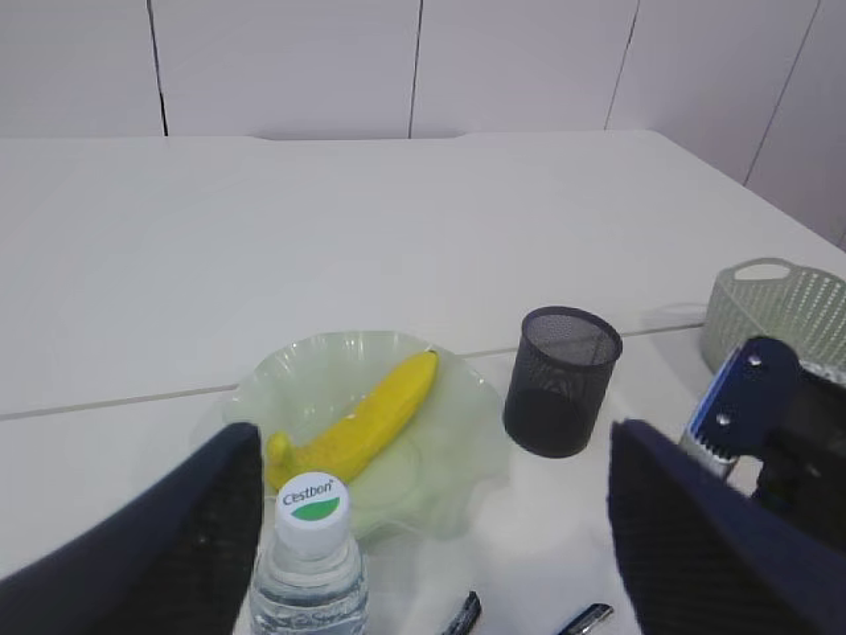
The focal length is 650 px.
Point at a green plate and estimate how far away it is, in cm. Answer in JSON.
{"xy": [450, 457], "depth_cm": 53.9}
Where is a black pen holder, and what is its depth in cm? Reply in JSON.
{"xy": [562, 381], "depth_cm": 51.3}
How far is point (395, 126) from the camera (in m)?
1.140
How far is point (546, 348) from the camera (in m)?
0.580
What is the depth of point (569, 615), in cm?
44.3
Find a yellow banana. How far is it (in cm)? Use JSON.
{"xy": [373, 409], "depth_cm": 52.7}
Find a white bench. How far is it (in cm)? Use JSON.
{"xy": [332, 238], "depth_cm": 83.0}
